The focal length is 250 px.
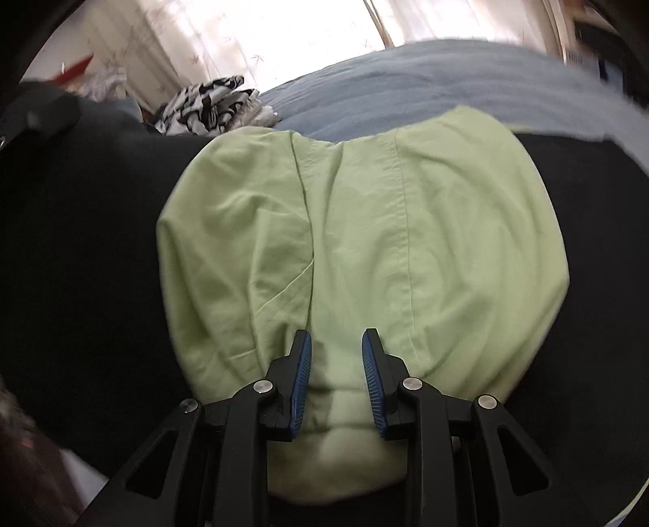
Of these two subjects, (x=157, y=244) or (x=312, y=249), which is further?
(x=312, y=249)

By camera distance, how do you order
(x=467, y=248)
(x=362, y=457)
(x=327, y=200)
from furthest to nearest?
(x=327, y=200) → (x=467, y=248) → (x=362, y=457)

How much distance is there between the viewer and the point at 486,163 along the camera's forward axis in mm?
135

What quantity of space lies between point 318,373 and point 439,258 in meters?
0.083

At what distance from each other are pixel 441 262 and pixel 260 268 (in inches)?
3.68

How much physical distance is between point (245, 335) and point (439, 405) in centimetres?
8.9

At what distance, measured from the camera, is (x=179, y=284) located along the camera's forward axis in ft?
0.348

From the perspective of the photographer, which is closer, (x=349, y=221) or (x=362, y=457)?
(x=362, y=457)

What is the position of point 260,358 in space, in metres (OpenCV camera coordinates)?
(-0.033, 0.039, 0.108)

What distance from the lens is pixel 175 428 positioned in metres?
0.050

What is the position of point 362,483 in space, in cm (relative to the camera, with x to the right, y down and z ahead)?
(1.3, 8.7, 7.6)

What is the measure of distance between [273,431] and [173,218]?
10.9 cm

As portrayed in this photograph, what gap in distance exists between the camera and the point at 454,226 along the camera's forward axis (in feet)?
0.408

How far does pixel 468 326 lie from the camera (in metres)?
0.098

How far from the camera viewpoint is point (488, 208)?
0.403 ft

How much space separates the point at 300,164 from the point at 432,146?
10.5 centimetres

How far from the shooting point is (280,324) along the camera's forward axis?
0.118 m

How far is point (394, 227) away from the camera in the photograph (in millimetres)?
135

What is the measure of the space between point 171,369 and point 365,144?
207 millimetres

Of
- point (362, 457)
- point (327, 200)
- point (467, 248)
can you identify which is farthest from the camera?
point (327, 200)

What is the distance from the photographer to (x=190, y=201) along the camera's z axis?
119 millimetres

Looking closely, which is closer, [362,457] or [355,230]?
[362,457]

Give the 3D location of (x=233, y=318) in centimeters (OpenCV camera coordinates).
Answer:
(-4.7, 2.2, 11.2)
